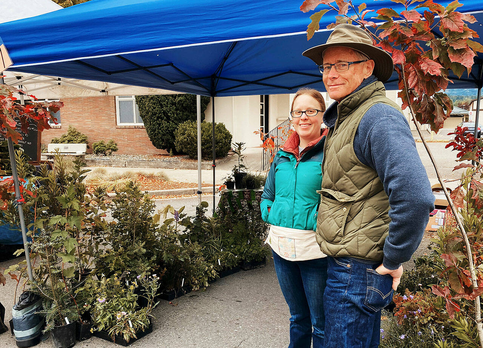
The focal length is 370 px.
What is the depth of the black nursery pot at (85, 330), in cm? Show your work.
Endpoints: (80, 322), (80, 341)
Real span ≈ 15.2 cm
Apparent span = 341 − 322 = 19 px
Depth = focal length × real span / apparent span = 370 × 15.2 / 19 = 296.0 cm
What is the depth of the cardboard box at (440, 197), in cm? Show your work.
Endpoints: (438, 183), (438, 209)
Real span ≈ 36.0 cm
Apparent span = 209 − 183 = 26 px
Depth = focal length × real span / apparent span = 370 × 36.0 / 26 = 512.3 cm
